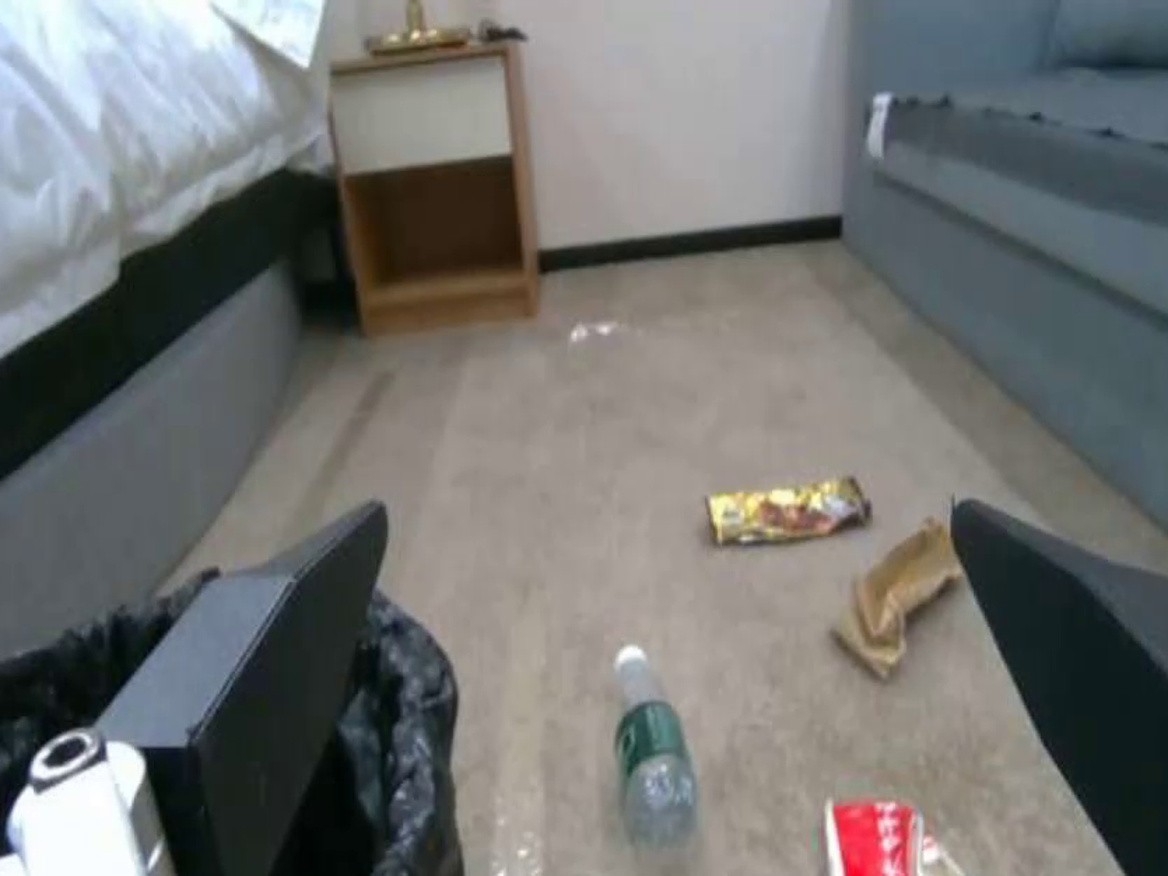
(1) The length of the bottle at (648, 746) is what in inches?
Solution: 6.5 inches
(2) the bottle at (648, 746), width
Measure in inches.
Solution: 2.2 inches
